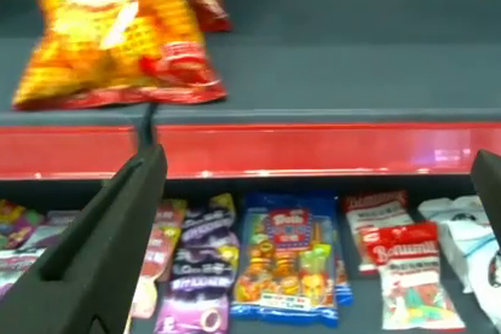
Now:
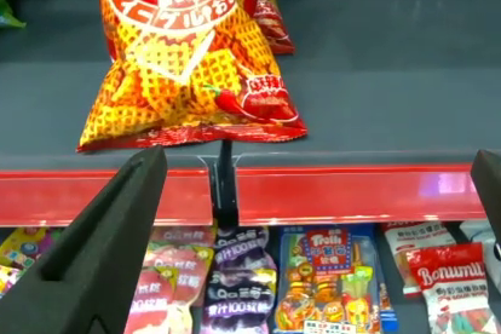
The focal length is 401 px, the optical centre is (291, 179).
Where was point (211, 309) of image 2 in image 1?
[174, 283]
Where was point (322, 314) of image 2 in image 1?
[279, 287]
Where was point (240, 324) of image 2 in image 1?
[201, 297]
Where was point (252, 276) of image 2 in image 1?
[216, 253]
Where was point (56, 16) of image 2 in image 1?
out of view
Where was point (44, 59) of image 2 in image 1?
out of view
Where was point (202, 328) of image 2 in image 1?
[165, 301]
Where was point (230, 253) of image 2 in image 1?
[196, 232]
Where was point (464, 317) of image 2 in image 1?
[415, 291]
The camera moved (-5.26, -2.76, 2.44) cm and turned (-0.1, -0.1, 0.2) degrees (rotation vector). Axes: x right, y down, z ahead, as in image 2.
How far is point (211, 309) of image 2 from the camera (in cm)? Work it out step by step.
Same point in image 1: (174, 283)
Lens distortion: small
Without the rotation = (174, 283) rotated by (0.1, 0.1, -0.2) degrees = (175, 283)
Parallax in x = 175 - 211 = -36 px
Pixels from centre = 175 - 291 = -116 px
Depth = (focal length * move right - pixels from centre * move ahead) / parallax = (401 * (-5.26) - (-116) * 2.44) / (-36) = (-2109.26 - (-283.04)) / (-36) = -1826.22 / (-36) = 50.7 cm
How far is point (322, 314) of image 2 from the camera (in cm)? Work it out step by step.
Same point in image 1: (279, 287)
Lens distortion: small
Without the rotation = (279, 287) rotated by (0.1, 0.1, -0.2) degrees = (280, 286)
Parallax in x = 280 - 322 = -42 px
Pixels from centre = 280 - 291 = -11 px
Depth = (focal length * move right - pixels from centre * move ahead) / parallax = (401 * (-5.26) - (-11) * 2.44) / (-42) = (-2109.26 - (-26.84)) / (-42) = -2082.42 / (-42) = 49.6 cm
